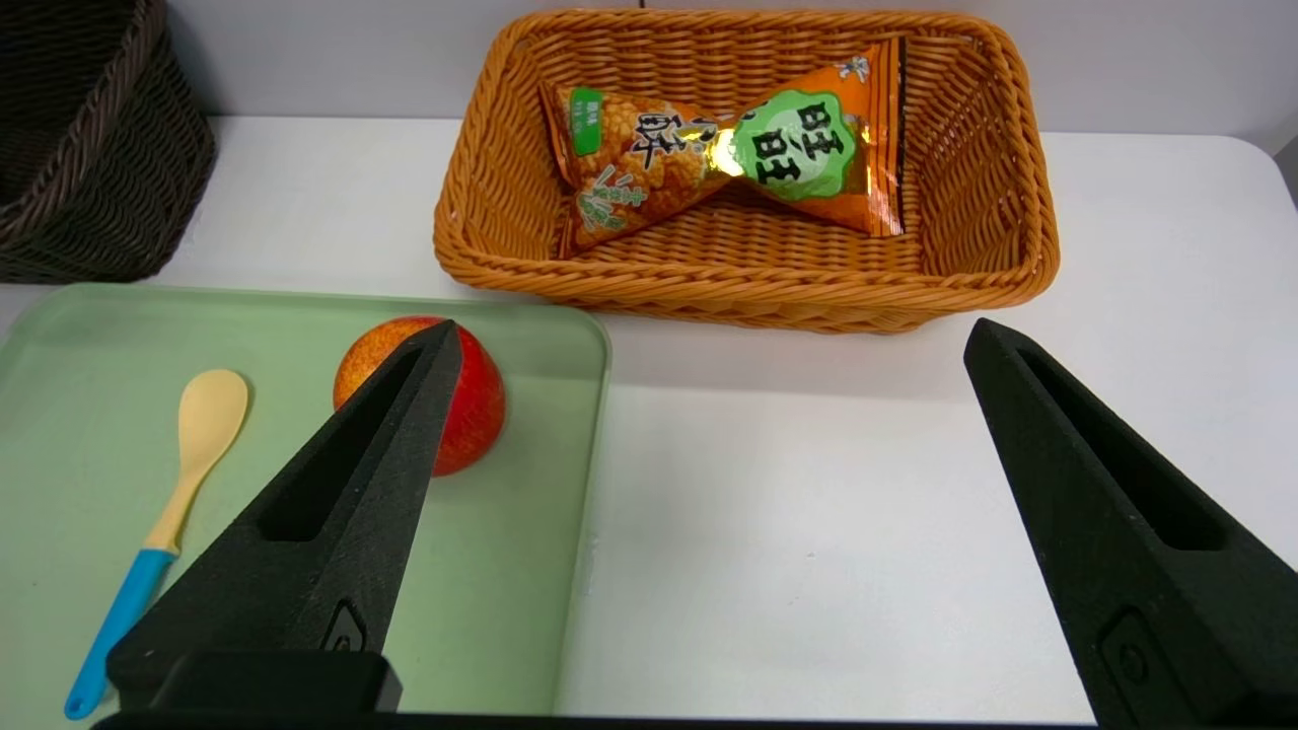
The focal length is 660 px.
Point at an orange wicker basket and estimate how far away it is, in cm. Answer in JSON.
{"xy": [692, 62], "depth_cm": 39.7}
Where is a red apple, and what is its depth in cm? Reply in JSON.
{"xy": [475, 419], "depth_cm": 31.4}
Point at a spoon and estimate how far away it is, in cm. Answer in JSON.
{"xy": [214, 398], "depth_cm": 38.0}
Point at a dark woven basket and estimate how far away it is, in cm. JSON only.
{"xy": [105, 135], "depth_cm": 36.1}
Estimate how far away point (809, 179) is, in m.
0.35
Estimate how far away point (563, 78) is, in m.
0.41
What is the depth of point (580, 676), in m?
0.30
